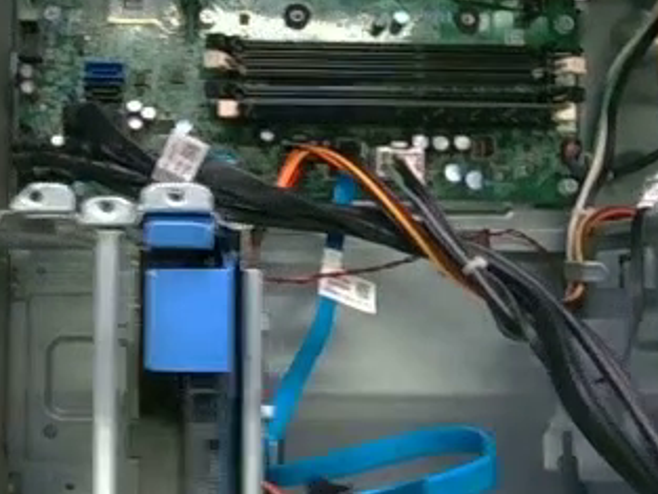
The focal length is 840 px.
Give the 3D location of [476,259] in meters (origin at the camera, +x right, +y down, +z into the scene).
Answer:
(0.053, 0.004, 0.309)

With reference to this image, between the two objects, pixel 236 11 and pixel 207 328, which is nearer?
pixel 207 328

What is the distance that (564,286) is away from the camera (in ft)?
1.211

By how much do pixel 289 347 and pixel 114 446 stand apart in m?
0.158

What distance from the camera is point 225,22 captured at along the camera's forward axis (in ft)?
1.170

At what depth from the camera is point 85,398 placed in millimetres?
356

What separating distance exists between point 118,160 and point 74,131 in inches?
1.29

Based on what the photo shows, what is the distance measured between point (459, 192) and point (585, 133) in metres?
0.065

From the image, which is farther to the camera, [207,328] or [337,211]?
[337,211]

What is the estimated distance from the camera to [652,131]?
389mm

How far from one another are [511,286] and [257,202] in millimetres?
98

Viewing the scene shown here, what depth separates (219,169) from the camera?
0.285 m

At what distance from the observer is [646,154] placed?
0.387 m

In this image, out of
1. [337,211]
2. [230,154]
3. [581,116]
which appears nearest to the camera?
[337,211]

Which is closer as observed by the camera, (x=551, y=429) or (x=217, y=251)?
(x=217, y=251)

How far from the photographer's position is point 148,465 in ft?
0.697

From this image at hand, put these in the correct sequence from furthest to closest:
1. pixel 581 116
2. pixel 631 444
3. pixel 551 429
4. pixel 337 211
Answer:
pixel 581 116, pixel 551 429, pixel 337 211, pixel 631 444

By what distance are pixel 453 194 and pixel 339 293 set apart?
0.275ft

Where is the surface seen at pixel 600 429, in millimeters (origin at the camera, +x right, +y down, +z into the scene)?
(81, 55, 259)

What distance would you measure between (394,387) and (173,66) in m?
0.171

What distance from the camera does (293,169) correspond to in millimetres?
319

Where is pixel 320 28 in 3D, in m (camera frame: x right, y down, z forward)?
(-0.004, -0.095, 0.362)

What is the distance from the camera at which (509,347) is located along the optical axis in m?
0.384
